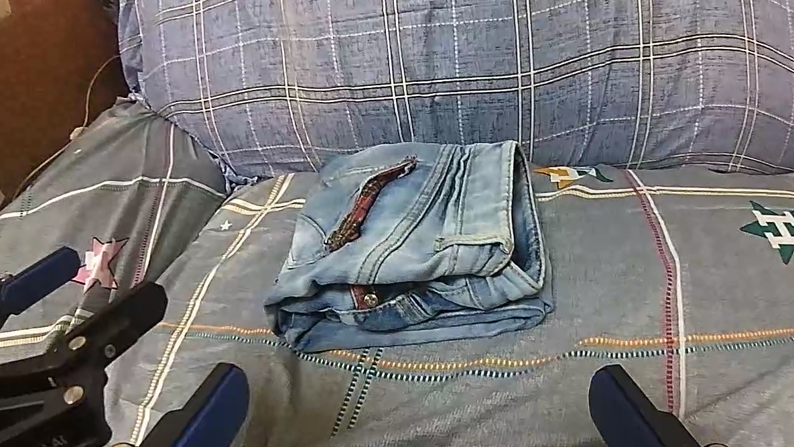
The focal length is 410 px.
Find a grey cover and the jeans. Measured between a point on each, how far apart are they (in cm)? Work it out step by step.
Grey cover: at (663, 3), depth ≈ 35.8 cm
Jeans: at (413, 241), depth ≈ 29.5 cm
Gap across the image ≈ 40.4 cm
Depth gap = 35.8 − 29.5 = 6.3 cm
Total distance = √(gap across the image² + depth gap²) = √(40.4² + 6.3²) = 40.9 cm
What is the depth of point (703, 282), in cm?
27.8
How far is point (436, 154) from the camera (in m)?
0.38
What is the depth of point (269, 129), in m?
0.54
